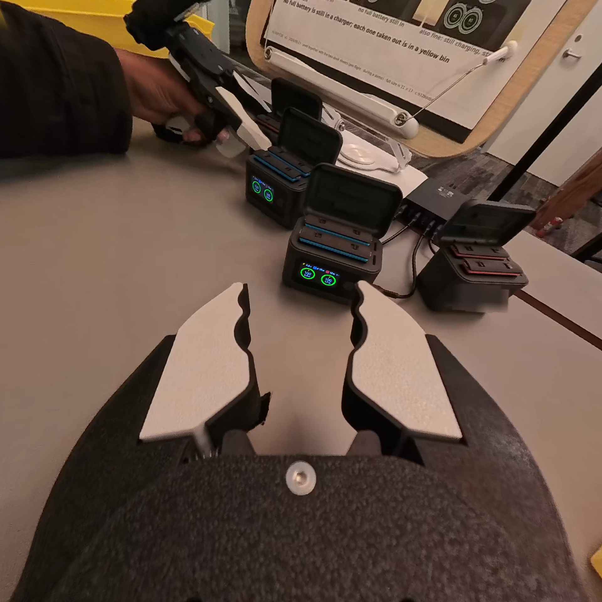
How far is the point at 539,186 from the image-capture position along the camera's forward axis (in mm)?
2681

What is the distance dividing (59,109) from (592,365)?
56.1 centimetres

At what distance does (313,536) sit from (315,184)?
8.58 inches

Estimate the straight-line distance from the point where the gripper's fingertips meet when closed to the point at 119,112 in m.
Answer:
0.289

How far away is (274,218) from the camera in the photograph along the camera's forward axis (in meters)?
0.280

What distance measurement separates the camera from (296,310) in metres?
0.219

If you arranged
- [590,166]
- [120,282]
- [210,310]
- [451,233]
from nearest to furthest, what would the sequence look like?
[210,310] → [120,282] → [451,233] → [590,166]

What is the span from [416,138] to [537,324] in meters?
0.233

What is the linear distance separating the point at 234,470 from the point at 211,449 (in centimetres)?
2.0

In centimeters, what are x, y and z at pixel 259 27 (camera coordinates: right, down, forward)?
(-5.2, -34.7, 32.0)

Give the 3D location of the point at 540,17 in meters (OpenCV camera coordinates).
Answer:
(0.190, -0.225, 0.200)

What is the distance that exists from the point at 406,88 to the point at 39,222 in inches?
14.35

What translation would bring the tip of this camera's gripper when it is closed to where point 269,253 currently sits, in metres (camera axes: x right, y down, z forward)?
(-0.032, -0.040, 0.110)

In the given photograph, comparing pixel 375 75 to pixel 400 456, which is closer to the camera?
pixel 400 456

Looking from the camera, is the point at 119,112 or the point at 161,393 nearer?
the point at 161,393

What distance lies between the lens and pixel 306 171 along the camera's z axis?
25.7 centimetres

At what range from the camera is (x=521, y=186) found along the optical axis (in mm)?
2579

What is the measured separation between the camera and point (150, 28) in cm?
25.0

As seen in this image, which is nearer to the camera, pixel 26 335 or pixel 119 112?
pixel 26 335

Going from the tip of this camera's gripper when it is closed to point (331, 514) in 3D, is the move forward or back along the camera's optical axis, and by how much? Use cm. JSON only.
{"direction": "back", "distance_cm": 10.0}

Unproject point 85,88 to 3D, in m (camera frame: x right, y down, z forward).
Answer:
(-0.200, -0.197, 0.234)

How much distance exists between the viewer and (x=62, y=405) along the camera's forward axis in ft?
0.479

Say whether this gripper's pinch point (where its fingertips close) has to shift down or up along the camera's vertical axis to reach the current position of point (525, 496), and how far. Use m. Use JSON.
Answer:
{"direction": "down", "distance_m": 0.047}

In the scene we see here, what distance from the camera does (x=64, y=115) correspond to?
23.7 centimetres

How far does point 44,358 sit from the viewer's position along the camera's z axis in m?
0.159

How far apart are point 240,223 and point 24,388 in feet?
0.679

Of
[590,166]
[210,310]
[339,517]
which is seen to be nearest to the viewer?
[339,517]
